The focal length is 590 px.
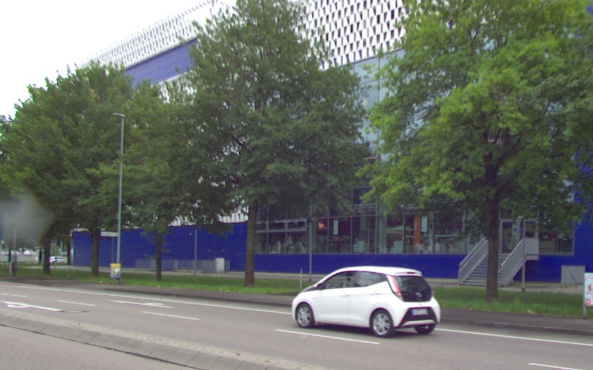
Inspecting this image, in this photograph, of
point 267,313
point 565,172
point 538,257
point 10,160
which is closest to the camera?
point 267,313

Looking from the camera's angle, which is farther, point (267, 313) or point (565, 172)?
point (565, 172)

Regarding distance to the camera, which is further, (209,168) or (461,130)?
(209,168)

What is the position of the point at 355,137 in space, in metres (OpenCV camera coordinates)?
(3.00, -2.30, 29.93)

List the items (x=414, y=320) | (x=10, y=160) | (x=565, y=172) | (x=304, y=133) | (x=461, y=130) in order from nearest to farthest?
1. (x=414, y=320)
2. (x=461, y=130)
3. (x=565, y=172)
4. (x=304, y=133)
5. (x=10, y=160)

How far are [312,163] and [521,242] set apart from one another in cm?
1312

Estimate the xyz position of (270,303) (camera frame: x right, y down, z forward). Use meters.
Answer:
(-0.91, 4.30, 22.03)

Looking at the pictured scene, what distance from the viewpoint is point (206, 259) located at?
6211 cm

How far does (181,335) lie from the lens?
11621 millimetres

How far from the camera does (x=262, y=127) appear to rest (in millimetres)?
29769

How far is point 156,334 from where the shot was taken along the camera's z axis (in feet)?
37.7

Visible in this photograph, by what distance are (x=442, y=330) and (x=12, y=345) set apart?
7696 millimetres

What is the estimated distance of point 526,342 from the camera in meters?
11.3

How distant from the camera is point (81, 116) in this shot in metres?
47.1

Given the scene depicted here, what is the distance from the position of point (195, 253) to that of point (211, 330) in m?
52.0

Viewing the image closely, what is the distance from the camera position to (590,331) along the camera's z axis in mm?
13159

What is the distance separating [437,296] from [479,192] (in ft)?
47.3

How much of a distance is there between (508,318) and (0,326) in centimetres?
1243

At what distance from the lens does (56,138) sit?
4406cm

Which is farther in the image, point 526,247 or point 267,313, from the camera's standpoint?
point 526,247

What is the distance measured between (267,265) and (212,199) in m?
20.1

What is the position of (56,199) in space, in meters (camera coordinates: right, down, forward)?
(-16.89, 1.09, 44.51)

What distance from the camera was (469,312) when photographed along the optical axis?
11773 mm
